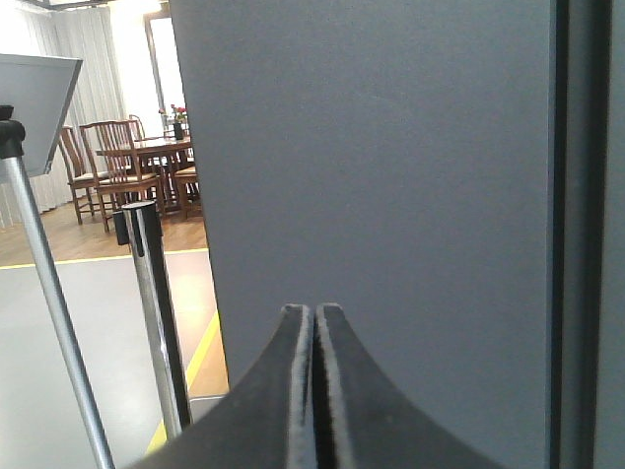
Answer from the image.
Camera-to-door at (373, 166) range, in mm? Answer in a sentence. From the lens, the door at (373, 166) is about 464 millimeters away.
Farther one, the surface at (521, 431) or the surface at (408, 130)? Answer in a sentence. Between the surface at (521, 431) and the surface at (408, 130), the more distant from the lens is the surface at (521, 431).
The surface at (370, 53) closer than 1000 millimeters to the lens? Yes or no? yes
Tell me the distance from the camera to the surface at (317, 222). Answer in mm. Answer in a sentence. The depth at the surface at (317, 222) is 482 millimeters.
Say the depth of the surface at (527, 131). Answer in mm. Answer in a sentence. The picture puts the surface at (527, 131) at a depth of 456 millimeters.
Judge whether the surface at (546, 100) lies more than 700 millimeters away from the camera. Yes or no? no
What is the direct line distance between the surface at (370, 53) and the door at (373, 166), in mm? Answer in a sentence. The vector from the surface at (370, 53) to the door at (373, 166) has a length of 102 millimeters.
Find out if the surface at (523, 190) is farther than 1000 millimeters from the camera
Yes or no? no
